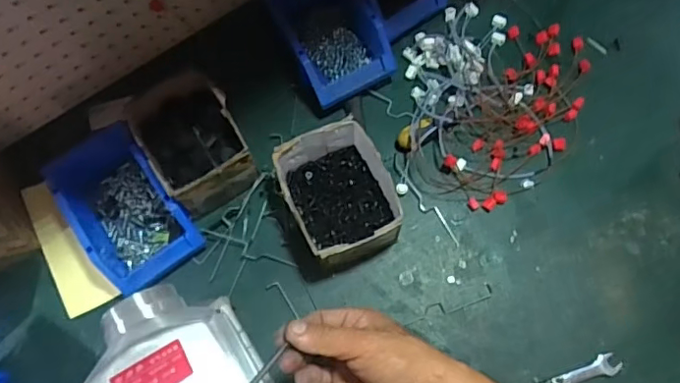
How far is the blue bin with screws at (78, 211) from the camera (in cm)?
67.9
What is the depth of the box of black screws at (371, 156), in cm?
66.5
